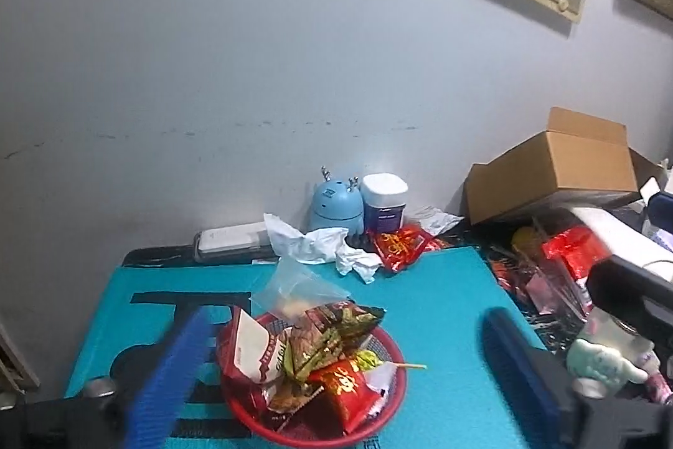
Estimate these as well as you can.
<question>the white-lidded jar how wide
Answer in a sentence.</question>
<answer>I'd put it at 6.8 cm.</answer>
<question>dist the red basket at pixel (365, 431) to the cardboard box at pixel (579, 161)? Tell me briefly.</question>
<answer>About 47.1 cm apart.</answer>
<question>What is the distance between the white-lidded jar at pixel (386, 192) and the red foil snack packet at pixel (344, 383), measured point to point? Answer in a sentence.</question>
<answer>It comes to 34.4 cm.</answer>
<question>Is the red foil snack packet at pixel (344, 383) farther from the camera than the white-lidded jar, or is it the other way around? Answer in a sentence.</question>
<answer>That's the white-lidded jar.</answer>
